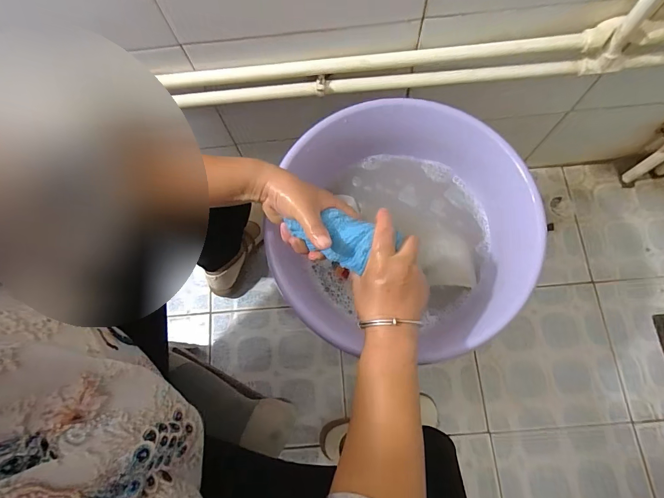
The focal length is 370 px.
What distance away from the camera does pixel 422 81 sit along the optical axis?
0.574 m

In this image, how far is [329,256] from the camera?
0.425m

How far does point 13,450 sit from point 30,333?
0.267ft

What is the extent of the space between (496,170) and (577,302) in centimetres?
54.7

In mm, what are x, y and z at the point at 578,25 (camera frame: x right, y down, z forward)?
(347, -314, 522)

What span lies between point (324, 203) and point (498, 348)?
676 millimetres

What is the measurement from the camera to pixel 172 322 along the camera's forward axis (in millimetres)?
877

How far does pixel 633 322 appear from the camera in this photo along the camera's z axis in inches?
33.46

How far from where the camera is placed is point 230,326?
2.863 feet

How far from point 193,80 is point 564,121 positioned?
711mm

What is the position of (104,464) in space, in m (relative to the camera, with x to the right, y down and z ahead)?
(-0.142, 0.135, 0.232)

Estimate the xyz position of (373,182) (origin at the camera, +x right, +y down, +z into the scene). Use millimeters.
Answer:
(70, -112, 619)

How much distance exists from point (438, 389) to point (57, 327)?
73.2cm

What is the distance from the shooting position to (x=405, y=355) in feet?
1.177

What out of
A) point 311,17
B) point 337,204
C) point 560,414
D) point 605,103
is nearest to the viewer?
point 337,204

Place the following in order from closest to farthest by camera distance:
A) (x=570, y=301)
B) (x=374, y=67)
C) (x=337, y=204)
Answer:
(x=337, y=204) < (x=374, y=67) < (x=570, y=301)

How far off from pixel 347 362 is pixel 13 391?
26.97 inches

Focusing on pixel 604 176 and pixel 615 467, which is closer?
pixel 615 467

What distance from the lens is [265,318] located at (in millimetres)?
874

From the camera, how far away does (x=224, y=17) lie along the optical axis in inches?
19.29

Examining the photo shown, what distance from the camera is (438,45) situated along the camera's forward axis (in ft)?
1.775

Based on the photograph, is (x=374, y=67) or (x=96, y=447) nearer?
(x=96, y=447)

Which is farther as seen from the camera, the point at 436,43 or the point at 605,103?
the point at 605,103
